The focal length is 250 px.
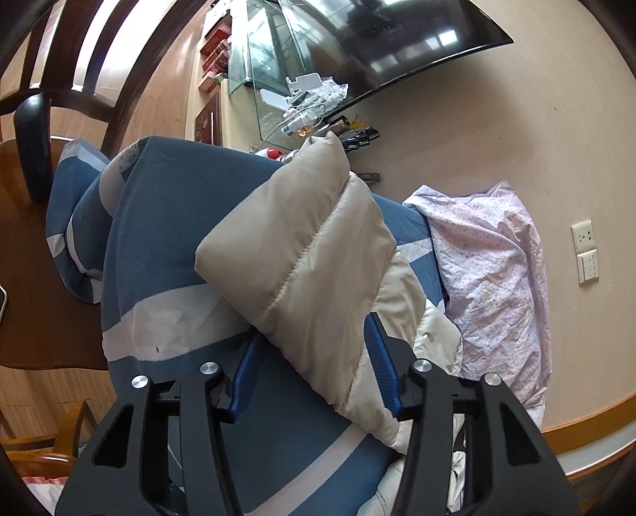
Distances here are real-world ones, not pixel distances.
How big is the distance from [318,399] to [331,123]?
0.782 meters

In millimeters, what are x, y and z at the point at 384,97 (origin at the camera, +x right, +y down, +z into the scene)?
(234, -563, 703)

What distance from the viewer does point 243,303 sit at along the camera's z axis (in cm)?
10.0

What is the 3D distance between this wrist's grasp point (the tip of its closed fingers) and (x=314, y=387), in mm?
47

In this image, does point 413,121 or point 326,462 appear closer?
point 326,462

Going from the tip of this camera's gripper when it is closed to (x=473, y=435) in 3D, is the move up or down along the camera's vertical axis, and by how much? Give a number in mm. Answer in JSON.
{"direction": "down", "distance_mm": 23}

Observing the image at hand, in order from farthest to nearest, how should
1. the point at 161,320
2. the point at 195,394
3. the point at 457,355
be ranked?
the point at 457,355, the point at 161,320, the point at 195,394

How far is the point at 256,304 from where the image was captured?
0.333 ft

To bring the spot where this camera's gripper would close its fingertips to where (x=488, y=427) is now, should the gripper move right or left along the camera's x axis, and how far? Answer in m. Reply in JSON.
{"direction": "right", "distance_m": 0.049}

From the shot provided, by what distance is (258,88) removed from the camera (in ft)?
1.945

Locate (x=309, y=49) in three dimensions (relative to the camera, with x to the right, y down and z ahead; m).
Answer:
(-0.032, -0.802, 0.684)

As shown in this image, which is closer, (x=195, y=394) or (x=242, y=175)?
(x=195, y=394)

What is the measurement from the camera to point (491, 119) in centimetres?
50.9

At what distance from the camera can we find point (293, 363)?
124 millimetres

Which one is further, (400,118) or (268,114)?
(400,118)

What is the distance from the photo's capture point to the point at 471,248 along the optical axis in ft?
1.486

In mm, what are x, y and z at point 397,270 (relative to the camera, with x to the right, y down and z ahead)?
(75, 11, 221)

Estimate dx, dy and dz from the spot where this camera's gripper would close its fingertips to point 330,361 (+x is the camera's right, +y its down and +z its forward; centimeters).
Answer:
(0.8, 2.6, 0.4)

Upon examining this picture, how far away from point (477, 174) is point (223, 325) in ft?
2.427

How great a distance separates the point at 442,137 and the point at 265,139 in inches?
20.82

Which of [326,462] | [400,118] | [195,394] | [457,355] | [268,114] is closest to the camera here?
[195,394]

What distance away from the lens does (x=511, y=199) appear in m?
0.461

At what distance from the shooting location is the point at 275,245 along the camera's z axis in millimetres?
107

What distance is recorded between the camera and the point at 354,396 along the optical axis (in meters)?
0.148

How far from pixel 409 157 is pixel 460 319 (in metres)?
0.513

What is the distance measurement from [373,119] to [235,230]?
0.831 m

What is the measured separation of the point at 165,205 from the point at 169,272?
0.034 m
